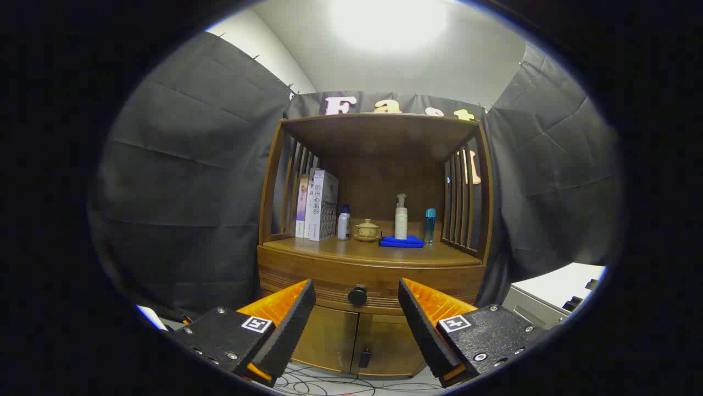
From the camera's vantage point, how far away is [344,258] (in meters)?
0.359

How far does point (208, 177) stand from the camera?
0.675 metres

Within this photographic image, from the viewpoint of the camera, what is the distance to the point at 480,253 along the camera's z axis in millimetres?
314

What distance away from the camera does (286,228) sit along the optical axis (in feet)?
1.790

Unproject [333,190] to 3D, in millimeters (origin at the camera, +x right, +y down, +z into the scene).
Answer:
(-85, -66, 675)

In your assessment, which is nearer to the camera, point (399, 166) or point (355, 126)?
point (355, 126)

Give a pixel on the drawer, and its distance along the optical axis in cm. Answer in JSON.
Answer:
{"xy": [329, 281], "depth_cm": 34.8}

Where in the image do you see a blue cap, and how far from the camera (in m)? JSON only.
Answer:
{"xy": [346, 209], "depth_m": 0.643}

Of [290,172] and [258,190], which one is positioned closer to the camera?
[290,172]

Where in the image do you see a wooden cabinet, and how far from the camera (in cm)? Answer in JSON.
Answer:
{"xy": [373, 258], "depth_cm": 36.5}

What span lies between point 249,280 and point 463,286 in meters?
1.118

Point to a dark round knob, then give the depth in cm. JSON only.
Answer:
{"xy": [357, 295], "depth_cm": 30.0}

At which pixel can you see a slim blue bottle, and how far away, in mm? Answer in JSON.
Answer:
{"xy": [429, 225], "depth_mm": 598}

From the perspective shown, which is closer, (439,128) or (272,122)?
(439,128)

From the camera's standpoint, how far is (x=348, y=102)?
3.923ft

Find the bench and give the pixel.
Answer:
(340, 250)

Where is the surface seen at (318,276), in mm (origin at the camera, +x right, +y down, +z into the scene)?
(-80, 175, 354)

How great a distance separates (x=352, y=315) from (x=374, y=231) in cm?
32.9

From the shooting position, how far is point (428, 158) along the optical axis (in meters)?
0.672

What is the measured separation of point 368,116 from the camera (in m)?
0.397

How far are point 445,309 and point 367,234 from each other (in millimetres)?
506

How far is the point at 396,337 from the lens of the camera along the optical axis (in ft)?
0.994

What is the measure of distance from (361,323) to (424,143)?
617 millimetres
